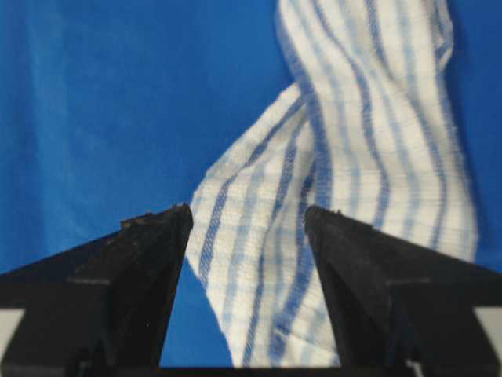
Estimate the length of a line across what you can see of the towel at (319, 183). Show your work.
Actual span ~ 12.4 cm
Opposite edges: (201, 183), (468, 183)
Span in pixels = 468 - 201 = 267 px
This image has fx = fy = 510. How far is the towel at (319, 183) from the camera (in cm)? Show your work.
Distance from the camera = focal length * actual span / span in pixels = 510 * 12.4 / 267 = 23.7 cm
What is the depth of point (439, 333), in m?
0.070
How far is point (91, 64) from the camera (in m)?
0.255
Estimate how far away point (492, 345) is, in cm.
6.7
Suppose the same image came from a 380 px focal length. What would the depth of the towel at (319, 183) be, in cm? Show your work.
Distance from the camera = focal length * actual span / span in pixels = 380 * 12.4 / 267 = 17.6 cm
